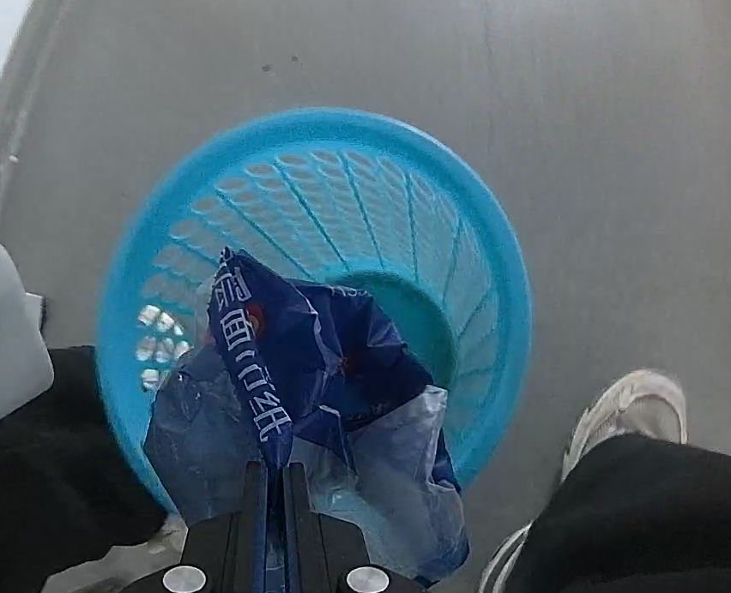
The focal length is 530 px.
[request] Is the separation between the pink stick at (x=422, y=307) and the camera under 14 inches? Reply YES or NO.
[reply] I can't tell, because I don't see any pink stick.
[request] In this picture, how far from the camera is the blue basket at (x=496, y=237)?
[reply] Looks like 11.3 inches.
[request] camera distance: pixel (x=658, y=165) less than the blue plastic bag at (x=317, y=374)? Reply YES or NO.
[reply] NO
